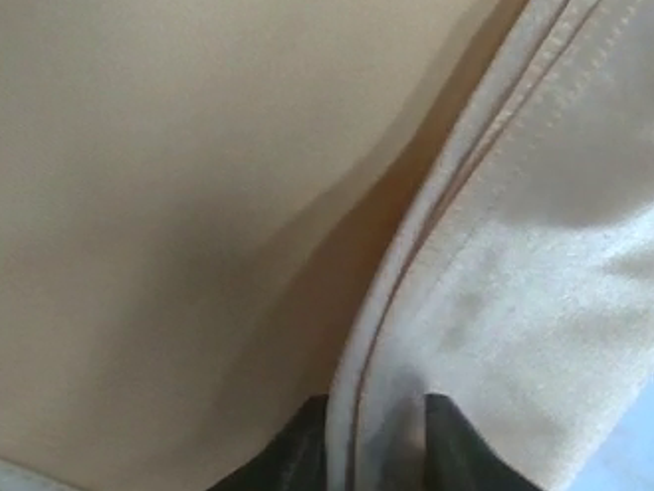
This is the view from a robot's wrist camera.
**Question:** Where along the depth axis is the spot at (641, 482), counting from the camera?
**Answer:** 7.2 in

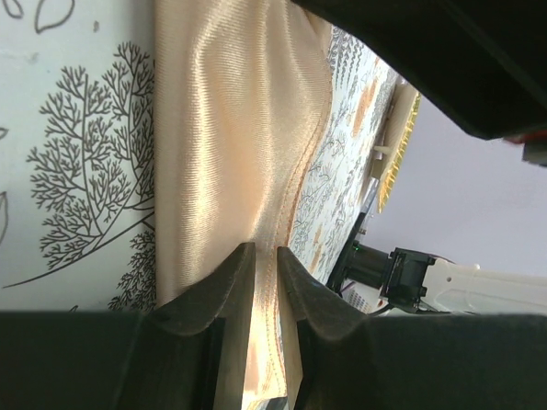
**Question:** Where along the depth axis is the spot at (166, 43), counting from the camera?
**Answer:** 3.0 in

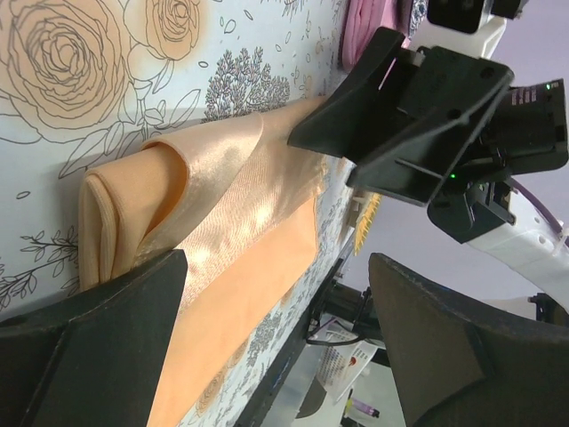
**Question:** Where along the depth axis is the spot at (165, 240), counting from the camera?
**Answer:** 5.0 in

